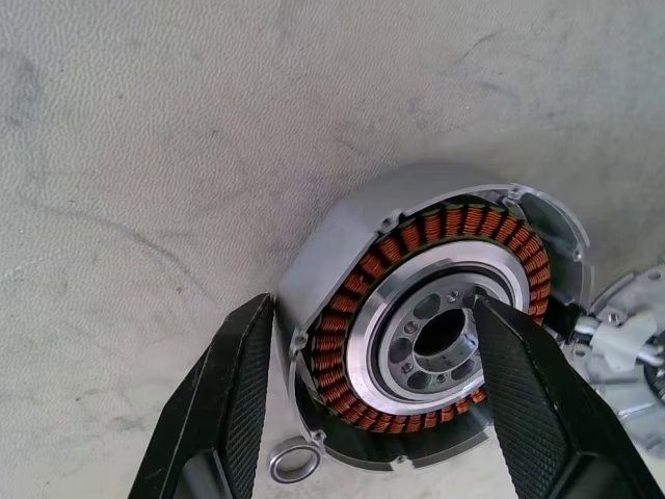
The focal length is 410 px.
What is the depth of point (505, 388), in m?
0.084
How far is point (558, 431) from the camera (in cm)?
6.5
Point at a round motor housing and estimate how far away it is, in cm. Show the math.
Position in the image: (381, 363)
Edge pixels: (318, 444), (512, 183)
Apparent size = sqrt((512 - 318)^2 + (444 - 183)^2) = 325 px
Actual size: about 8.5 cm
Distance = focal length * actual size / apparent size = 410 * 8.5 / 325 = 10.7 cm
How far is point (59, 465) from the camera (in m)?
0.118
